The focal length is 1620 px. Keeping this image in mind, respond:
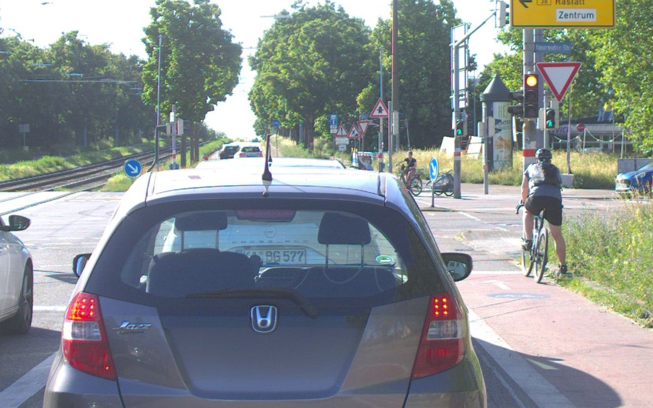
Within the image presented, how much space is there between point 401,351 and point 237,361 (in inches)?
23.0

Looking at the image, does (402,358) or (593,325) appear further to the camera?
(593,325)

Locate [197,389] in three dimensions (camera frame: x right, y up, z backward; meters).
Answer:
(-0.45, -0.65, -5.70)

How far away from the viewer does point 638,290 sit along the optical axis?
18.0 m

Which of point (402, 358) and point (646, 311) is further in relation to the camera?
point (646, 311)

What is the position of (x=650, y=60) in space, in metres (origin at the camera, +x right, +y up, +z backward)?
(15.32, 6.74, -76.53)

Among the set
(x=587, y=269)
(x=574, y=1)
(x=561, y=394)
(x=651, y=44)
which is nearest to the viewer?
(x=561, y=394)

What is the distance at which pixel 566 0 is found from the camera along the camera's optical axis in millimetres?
29867

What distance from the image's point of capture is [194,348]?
18.2 feet

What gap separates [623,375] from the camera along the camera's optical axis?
1218 centimetres

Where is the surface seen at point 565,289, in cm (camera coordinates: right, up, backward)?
(291, -104, -1984)

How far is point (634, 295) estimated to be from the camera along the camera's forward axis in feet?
57.7

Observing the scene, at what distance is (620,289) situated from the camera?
1820 centimetres

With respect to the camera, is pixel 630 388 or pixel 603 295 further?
pixel 603 295

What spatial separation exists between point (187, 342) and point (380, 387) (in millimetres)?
705

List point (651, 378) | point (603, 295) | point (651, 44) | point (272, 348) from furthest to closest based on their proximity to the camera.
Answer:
point (651, 44) > point (603, 295) > point (651, 378) > point (272, 348)

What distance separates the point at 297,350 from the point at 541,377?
6.31 m

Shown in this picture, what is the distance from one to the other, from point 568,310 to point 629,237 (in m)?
3.01

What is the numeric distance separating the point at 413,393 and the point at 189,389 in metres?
0.80

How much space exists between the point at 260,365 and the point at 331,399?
296mm

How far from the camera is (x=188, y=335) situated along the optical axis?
227 inches

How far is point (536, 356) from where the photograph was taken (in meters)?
13.2

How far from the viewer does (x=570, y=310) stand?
1713 cm
